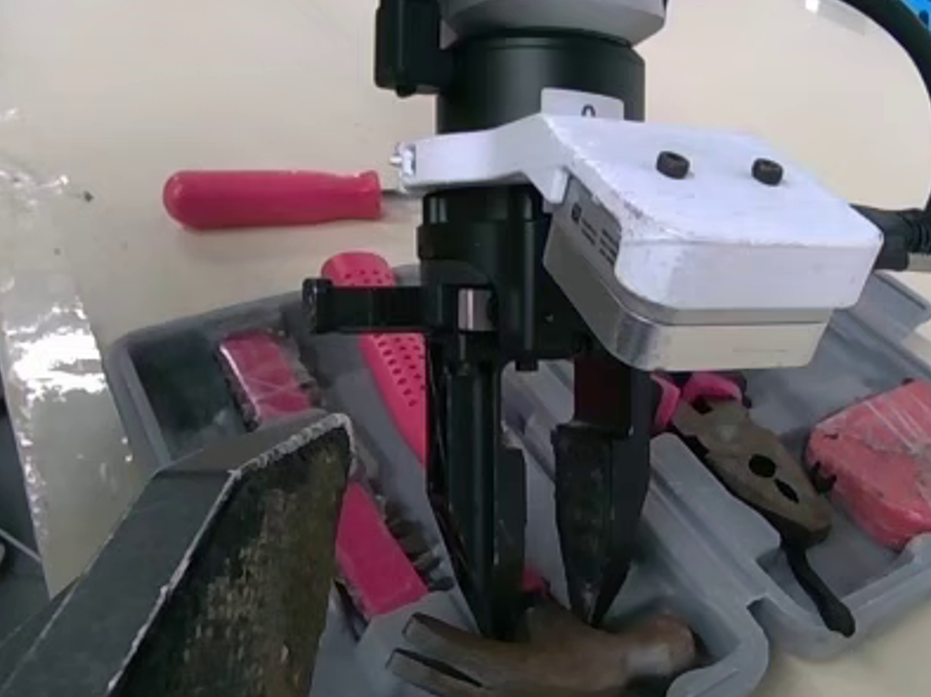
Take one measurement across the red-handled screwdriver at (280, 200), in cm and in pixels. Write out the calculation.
Physical size ≈ 8.7 cm
Opposite edges: (164, 200), (381, 200)
Size in pixels = 381 - 164 = 217 px
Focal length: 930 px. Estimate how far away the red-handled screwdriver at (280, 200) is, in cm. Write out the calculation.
Distance = focal length * physical size / size in pixels = 930 * 8.7 / 217 = 37.3 cm
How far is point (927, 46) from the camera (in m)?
0.183
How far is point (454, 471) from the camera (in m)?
0.211
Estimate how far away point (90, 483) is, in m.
0.266
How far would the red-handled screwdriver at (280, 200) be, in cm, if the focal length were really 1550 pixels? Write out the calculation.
Distance = focal length * physical size / size in pixels = 1550 * 8.7 / 217 = 62.1 cm
